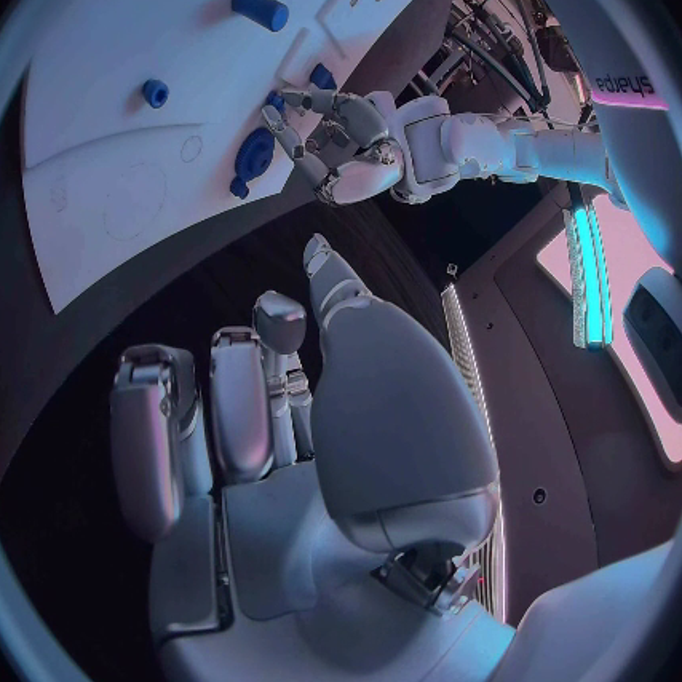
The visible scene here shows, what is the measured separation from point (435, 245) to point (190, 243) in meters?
2.87

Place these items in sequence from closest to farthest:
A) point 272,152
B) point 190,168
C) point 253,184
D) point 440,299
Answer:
point 190,168
point 272,152
point 253,184
point 440,299

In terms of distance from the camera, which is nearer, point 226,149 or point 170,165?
point 170,165

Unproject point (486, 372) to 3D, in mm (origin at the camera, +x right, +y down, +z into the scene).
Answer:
(1374, 248, 1776)

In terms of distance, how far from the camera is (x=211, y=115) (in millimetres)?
127

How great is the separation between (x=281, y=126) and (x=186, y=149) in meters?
0.10

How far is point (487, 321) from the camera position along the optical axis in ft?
6.65

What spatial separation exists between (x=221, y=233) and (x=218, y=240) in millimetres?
10

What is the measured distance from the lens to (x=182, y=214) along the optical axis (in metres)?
0.18

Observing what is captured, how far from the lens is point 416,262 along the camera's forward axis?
253.6 centimetres

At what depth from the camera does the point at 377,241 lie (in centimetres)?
181.0

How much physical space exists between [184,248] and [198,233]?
27 mm

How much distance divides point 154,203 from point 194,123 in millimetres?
70

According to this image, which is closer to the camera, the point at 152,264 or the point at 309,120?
the point at 152,264

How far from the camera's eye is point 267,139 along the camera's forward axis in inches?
8.24

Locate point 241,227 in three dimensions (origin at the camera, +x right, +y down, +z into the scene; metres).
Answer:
(-0.182, -0.168, 0.351)

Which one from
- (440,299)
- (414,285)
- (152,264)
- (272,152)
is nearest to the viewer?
(152,264)

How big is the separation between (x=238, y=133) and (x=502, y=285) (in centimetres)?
277.4

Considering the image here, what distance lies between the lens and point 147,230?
5.88 inches

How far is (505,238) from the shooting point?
2.34m

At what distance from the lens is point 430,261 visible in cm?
265.1

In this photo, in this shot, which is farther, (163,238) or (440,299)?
(440,299)

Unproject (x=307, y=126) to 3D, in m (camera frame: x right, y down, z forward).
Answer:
(-0.051, -0.275, 0.277)
